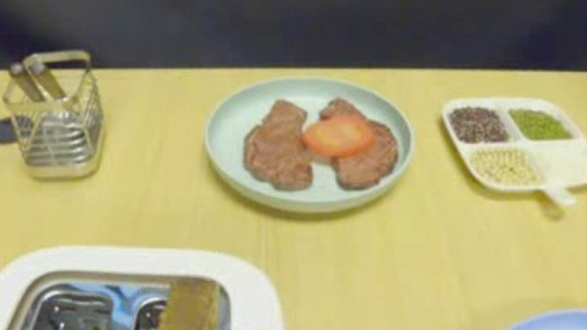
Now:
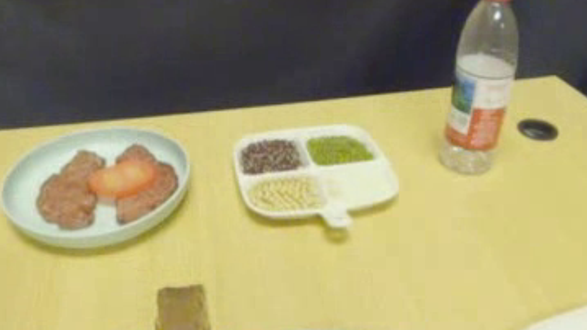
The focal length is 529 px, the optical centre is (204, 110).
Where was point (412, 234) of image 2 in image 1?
out of view
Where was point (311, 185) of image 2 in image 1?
[526, 159]
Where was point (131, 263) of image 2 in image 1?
[363, 231]
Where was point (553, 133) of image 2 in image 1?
out of view
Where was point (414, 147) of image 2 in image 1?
out of view
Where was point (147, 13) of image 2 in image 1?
out of view
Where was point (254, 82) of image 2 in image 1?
[430, 45]
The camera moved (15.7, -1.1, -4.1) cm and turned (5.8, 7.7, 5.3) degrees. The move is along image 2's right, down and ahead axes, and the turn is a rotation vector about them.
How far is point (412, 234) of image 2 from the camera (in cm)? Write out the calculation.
Same point in image 1: out of view, so can't triangulate
Depth by eye ≈ 46.4 cm
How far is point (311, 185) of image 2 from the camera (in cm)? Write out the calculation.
Same point in image 1: (526, 159)
Lens distortion: too large to triangulate
Depth by eye ≈ 53.4 cm
